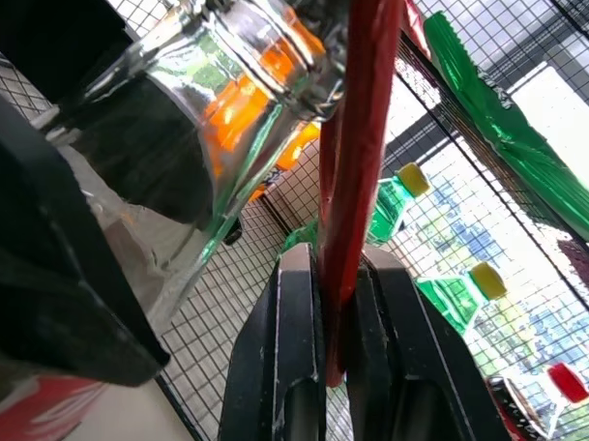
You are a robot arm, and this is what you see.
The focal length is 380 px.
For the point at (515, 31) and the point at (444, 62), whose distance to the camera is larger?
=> The point at (515, 31), I'd say.
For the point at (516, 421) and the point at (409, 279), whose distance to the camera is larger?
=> The point at (516, 421), I'd say.
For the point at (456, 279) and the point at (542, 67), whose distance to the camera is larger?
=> The point at (542, 67), I'd say.
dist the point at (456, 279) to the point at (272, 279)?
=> Looks like 286 millimeters.
